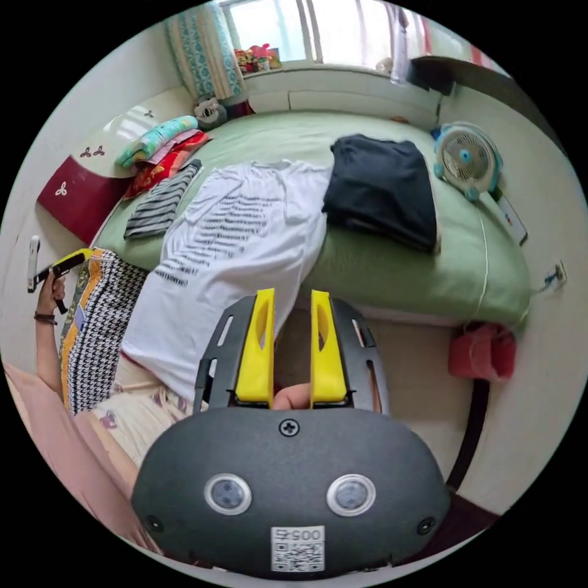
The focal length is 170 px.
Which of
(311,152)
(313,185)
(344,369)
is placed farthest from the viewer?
(311,152)

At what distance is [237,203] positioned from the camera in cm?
44.0

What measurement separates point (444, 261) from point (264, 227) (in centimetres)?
43.4

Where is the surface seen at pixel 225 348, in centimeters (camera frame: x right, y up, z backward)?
(-3.3, -2.4, -7.5)

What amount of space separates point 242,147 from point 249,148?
5.8 centimetres

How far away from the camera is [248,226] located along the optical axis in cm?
39.8

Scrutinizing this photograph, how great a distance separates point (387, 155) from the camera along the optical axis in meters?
0.29

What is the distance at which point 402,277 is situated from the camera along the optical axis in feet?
1.05

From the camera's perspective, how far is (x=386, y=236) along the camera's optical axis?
312 mm

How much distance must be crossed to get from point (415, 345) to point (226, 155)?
1234mm

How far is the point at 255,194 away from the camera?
0.45 metres

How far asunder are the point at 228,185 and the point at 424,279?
627 millimetres

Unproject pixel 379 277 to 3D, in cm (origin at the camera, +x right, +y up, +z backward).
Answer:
(17.3, 4.4, -32.9)

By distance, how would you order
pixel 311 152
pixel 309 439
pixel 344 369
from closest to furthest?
pixel 309 439
pixel 344 369
pixel 311 152

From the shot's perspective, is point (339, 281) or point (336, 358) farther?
point (339, 281)

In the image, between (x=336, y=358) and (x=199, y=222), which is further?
(x=199, y=222)

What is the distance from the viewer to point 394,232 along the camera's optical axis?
0.27 metres

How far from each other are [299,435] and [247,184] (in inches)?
23.92

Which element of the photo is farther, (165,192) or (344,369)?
(165,192)

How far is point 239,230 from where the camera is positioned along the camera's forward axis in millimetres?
396

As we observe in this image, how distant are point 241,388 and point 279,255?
324 millimetres

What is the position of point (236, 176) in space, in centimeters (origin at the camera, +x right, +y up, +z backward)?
(-21.1, 43.2, -49.7)

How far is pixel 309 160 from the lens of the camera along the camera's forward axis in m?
0.48
